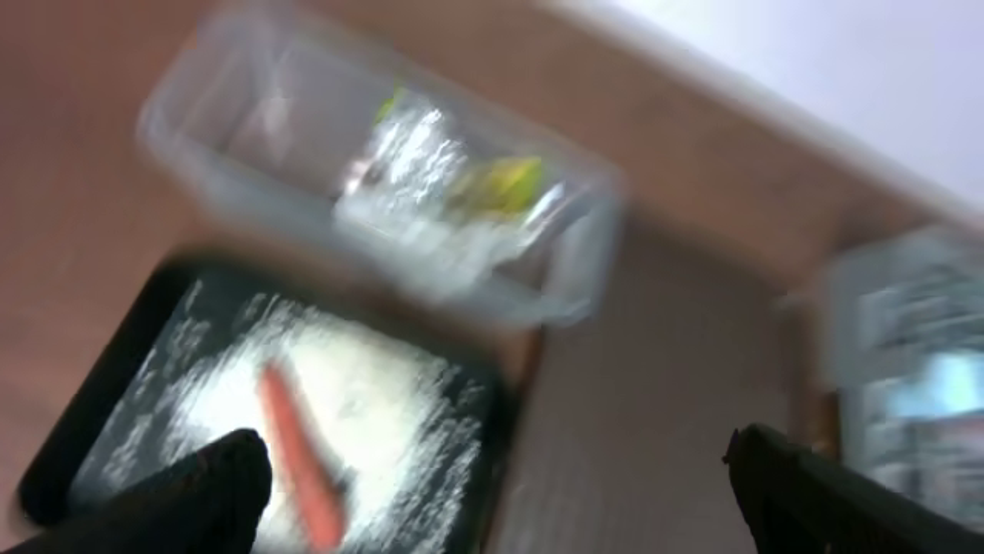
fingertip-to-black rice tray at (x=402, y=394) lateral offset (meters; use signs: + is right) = -0.073
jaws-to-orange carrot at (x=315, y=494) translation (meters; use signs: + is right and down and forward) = (-0.119, 0.204, 0.163)
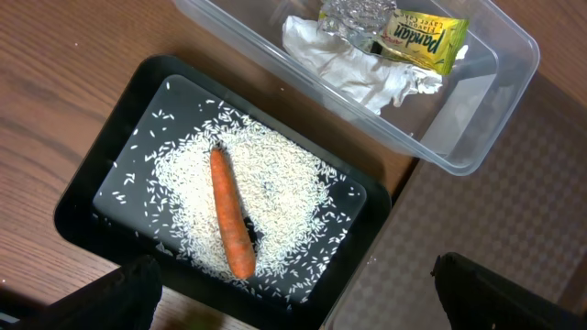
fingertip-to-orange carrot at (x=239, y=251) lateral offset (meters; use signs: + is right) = -0.054
